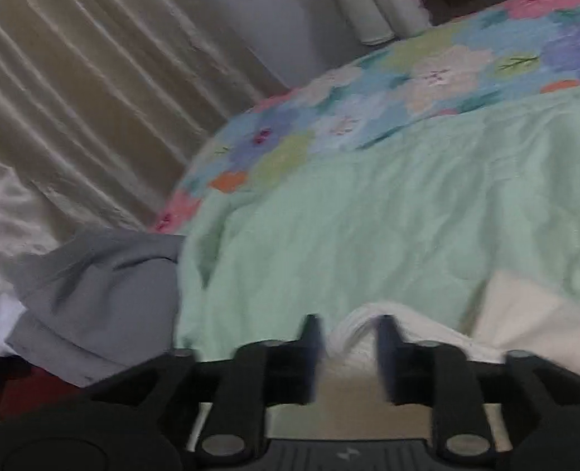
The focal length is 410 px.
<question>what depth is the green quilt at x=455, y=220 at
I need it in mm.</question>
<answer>roughly 286 mm</answer>
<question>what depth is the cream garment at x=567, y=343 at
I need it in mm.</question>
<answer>roughly 151 mm</answer>
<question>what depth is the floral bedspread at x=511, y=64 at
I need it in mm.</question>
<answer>roughly 373 mm</answer>
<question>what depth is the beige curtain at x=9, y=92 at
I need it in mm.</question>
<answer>roughly 820 mm</answer>
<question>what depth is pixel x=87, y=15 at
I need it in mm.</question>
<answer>roughly 979 mm</answer>
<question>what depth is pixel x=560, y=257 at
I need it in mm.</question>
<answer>roughly 211 mm</answer>
